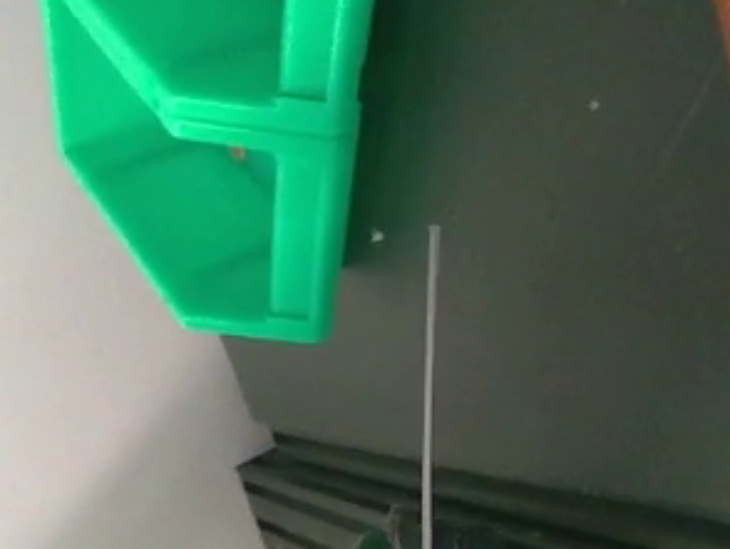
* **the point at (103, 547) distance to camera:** 681 millimetres
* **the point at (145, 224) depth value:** 483 millimetres
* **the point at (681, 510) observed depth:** 330 millimetres
